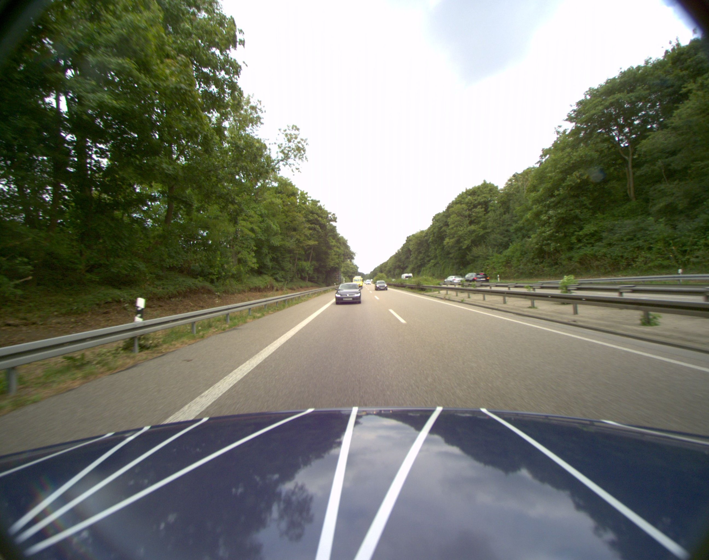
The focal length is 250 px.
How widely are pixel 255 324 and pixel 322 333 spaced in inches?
140

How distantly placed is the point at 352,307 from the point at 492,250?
40494mm

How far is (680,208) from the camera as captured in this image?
19.8 metres

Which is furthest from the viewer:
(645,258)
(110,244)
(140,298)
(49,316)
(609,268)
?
(609,268)

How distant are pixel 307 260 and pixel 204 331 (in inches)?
1469

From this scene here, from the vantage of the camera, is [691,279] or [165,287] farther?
[691,279]

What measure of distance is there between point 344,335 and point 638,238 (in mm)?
28990

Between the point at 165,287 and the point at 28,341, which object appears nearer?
the point at 28,341

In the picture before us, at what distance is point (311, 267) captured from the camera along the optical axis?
44.3 metres

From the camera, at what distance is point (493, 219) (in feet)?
157

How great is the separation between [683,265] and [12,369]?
33.8m

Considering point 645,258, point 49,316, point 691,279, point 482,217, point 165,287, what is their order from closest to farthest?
point 49,316 → point 165,287 → point 691,279 → point 645,258 → point 482,217

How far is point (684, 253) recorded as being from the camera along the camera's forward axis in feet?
65.3

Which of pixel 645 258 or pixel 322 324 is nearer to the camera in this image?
pixel 322 324

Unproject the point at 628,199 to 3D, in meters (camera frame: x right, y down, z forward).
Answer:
(32.37, -9.84, 29.55)

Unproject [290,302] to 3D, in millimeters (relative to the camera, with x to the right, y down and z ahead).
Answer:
(-4856, 1438, 18418)

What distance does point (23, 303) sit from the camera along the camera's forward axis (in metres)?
7.50

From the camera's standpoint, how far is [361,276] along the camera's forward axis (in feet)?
206

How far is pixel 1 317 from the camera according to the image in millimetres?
6558

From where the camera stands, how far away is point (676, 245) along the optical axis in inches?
742

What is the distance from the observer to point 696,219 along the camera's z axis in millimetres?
20116

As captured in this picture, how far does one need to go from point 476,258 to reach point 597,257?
22223mm

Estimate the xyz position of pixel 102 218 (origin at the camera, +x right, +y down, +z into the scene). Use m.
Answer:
(-9.73, -2.47, 9.56)
